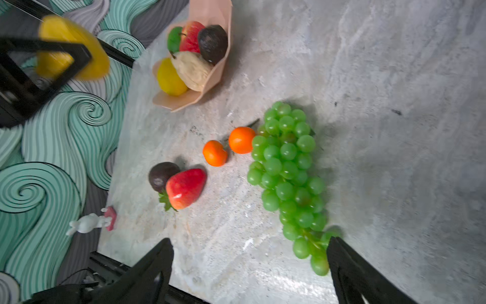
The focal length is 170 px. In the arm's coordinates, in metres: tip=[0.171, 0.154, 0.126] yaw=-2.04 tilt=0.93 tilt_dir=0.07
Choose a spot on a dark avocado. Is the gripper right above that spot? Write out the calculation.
Dark avocado: pixel (213, 36)
Where the gripper would land: (304, 227)
Error right in the image: about -0.106 m
Error up in the image: about 0.262 m
Image right, in the arm's axes = (cos(yaw), sin(yaw)) = (cos(-2.04), sin(-2.04)) = (-0.452, -0.892)
Image up, in the arm's axes = (-sin(yaw), cos(yaw)) = (0.892, -0.452)
Move = error right * image right + error up * image up = -0.106 * (-0.452, -0.892) + 0.262 * (0.892, -0.452) = (0.282, -0.024) m
Goal = tip + move = (0.171, 0.154) + (0.282, -0.024) = (0.453, 0.130) m
Length of the move = sqrt(0.282^2 + (-0.024)^2) = 0.283 m
Lined up (within 0.02 m)? 0.283 >= 0.02, so no
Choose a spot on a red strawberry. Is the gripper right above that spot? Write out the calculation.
Red strawberry: pixel (184, 186)
Where the gripper would land: (304, 227)
Error right in the image: about -0.197 m
Error up in the image: about 0.049 m
Image right, in the arm's axes = (cos(yaw), sin(yaw)) = (cos(-2.04), sin(-2.04)) = (-0.452, -0.892)
Image up, in the arm's axes = (-sin(yaw), cos(yaw)) = (0.892, -0.452)
Move = error right * image right + error up * image up = -0.197 * (-0.452, -0.892) + 0.049 * (0.892, -0.452) = (0.133, 0.154) m
Goal = tip + move = (0.171, 0.154) + (0.133, 0.154) = (0.304, 0.308) m
Length of the move = sqrt(0.133^2 + 0.154^2) = 0.203 m
Lined up (within 0.02 m)? 0.203 >= 0.02, so no
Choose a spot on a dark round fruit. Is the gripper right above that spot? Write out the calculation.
Dark round fruit: pixel (162, 171)
Where the gripper would land: (304, 227)
Error right in the image: about -0.257 m
Error up in the image: about 0.078 m
Image right, in the arm's axes = (cos(yaw), sin(yaw)) = (cos(-2.04), sin(-2.04)) = (-0.452, -0.892)
Image up, in the arm's axes = (-sin(yaw), cos(yaw)) = (0.892, -0.452)
Move = error right * image right + error up * image up = -0.257 * (-0.452, -0.892) + 0.078 * (0.892, -0.452) = (0.186, 0.194) m
Goal = tip + move = (0.171, 0.154) + (0.186, 0.194) = (0.357, 0.348) m
Length of the move = sqrt(0.186^2 + 0.194^2) = 0.269 m
Lined up (within 0.02 m)? 0.269 >= 0.02, so no
